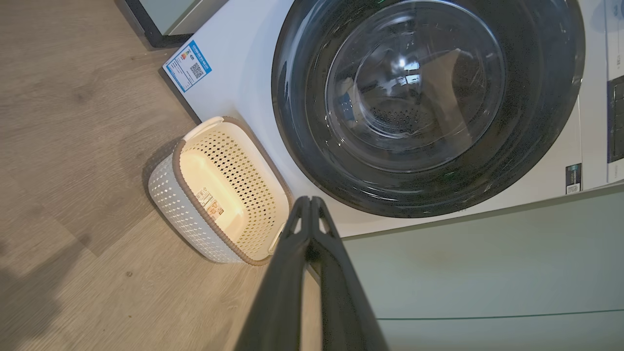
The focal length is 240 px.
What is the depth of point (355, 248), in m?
0.652
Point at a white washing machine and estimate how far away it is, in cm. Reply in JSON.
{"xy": [430, 112], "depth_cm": 42.7}
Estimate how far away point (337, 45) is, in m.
0.403
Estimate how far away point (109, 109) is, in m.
0.445
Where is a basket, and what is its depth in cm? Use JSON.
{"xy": [220, 193], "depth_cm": 58.6}
